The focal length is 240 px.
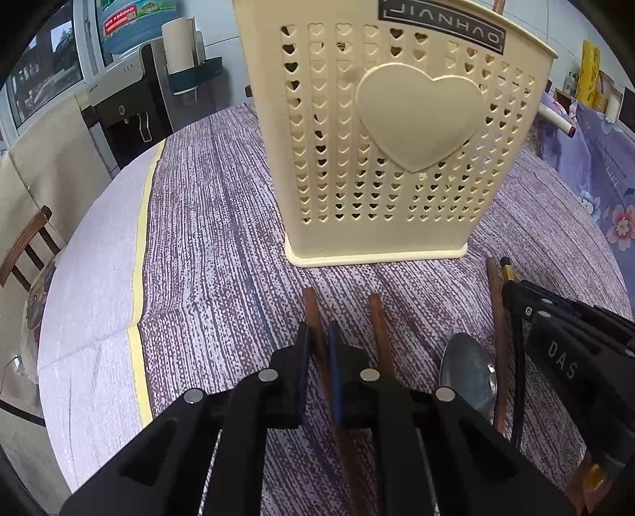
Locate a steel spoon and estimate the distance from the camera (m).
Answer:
(468, 369), 0.095 m

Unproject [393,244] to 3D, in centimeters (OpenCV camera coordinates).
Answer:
(4.6, -1.4, 14.5)

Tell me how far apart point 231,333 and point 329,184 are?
9.6cm

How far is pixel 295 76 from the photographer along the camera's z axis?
0.06 m

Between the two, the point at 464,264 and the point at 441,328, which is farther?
the point at 464,264

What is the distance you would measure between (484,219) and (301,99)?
188 mm

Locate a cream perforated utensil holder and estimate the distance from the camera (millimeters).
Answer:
[397, 139], 85 millimeters

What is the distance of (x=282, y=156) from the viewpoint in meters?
0.09

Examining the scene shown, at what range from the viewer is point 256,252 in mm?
163

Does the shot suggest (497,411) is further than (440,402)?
Yes

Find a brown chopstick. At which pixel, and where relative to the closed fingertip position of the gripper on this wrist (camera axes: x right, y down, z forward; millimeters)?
(313, 313), offset (-3, -9, 3)

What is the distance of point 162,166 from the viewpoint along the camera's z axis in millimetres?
256

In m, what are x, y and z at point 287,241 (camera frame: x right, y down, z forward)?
(-0.020, -0.017, 0.163)

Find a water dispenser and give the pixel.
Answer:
(127,115)

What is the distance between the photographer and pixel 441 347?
118 millimetres

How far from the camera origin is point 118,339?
0.12m

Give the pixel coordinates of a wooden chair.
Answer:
(28,246)

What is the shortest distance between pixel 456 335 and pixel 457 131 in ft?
0.33

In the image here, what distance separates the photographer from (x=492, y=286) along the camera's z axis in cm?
13.8

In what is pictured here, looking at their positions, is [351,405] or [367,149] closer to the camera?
[351,405]

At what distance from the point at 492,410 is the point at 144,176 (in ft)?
1.35

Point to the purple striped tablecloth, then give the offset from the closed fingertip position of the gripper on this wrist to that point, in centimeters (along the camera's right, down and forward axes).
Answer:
(222, 258), offset (-6.6, -4.0, 3.0)

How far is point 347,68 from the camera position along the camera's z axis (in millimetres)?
62
